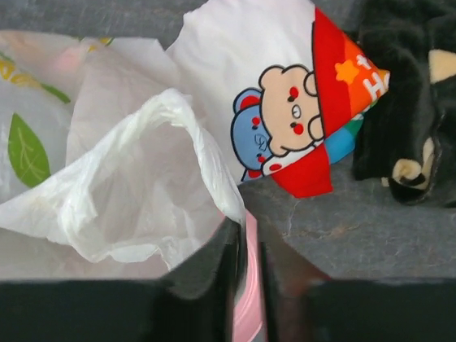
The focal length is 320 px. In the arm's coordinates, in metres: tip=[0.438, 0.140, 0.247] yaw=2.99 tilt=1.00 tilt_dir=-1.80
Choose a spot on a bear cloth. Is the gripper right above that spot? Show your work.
Bear cloth: at (269, 88)
Where the gripper would land: (225, 221)
Error right in the picture ~ 0.043 m
Error up in the picture ~ 0.138 m
Picture right, in the arm's axes = (cos(yaw), sin(yaw)) = (cos(2.99), sin(2.99)) = (-0.989, 0.151)
Picture up, in the arm's axes = (-sin(yaw), cos(yaw)) = (-0.151, -0.989)
Move = error right * picture right + error up * picture up = 0.043 * (-0.989, 0.151) + 0.138 * (-0.151, -0.989) = (-0.063, -0.130) m
Goal = tip + move = (0.438, 0.140) + (-0.063, -0.130) = (0.375, 0.010) m
Distance to move = sqrt((-0.063)**2 + (-0.130)**2) = 0.144 m
Lined up (within 0.02 m)? 0.144 >= 0.02, so no
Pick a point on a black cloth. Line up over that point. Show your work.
Black cloth: at (448, 79)
Where the gripper would land: (225, 221)
Error right in the picture ~ 0.241 m
Error up in the picture ~ 0.153 m
Picture right, in the arm's axes = (cos(yaw), sin(yaw)) = (cos(2.99), sin(2.99)) = (-0.989, 0.151)
Picture up, in the arm's axes = (-sin(yaw), cos(yaw)) = (-0.151, -0.989)
Move = error right * picture right + error up * picture up = 0.241 * (-0.989, 0.151) + 0.153 * (-0.151, -0.989) = (-0.261, -0.115) m
Goal = tip + move = (0.438, 0.140) + (-0.261, -0.115) = (0.177, 0.025) m
Distance to move = sqrt((-0.261)**2 + (-0.115)**2) = 0.285 m
Lined up already (within 0.02 m)? 0.285 >= 0.02, so no
